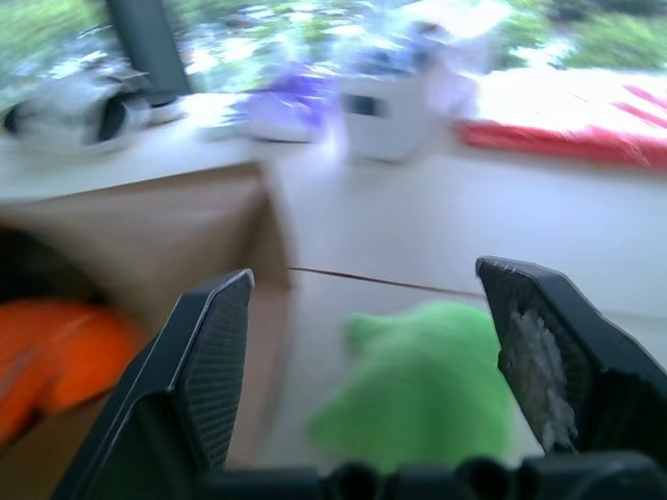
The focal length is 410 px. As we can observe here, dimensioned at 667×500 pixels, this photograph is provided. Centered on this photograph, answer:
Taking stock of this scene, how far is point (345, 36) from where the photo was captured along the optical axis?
0.404 metres

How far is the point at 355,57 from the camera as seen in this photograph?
0.389 meters

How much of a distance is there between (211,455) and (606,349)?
64 mm

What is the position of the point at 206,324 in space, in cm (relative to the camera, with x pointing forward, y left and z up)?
(7.2, 2.1, -1.3)

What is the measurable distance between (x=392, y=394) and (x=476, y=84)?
1.287 ft

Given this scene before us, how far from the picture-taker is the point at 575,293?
72 mm

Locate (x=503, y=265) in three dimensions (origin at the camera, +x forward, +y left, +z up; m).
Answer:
(0.090, -0.039, -0.003)

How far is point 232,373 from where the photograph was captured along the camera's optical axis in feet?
0.270

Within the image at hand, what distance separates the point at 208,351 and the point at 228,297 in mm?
16

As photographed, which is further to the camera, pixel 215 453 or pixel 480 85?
pixel 480 85

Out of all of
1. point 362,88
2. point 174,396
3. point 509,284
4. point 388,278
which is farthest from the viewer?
point 362,88

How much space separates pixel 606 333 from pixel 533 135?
36.0 centimetres

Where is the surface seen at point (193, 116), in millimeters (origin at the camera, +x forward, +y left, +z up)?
(621, 204, 203)

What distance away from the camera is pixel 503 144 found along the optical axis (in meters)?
0.389

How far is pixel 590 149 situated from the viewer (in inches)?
13.87

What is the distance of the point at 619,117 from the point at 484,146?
4.58 inches

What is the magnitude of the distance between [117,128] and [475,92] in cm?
47.2

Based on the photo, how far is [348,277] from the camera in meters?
0.275

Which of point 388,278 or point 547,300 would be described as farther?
point 388,278

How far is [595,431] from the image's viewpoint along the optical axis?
2.43 inches

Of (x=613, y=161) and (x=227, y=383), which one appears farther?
(x=613, y=161)

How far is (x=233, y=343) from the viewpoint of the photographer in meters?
0.086

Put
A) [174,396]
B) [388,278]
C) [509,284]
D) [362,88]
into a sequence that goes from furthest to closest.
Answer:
[362,88] → [388,278] → [509,284] → [174,396]
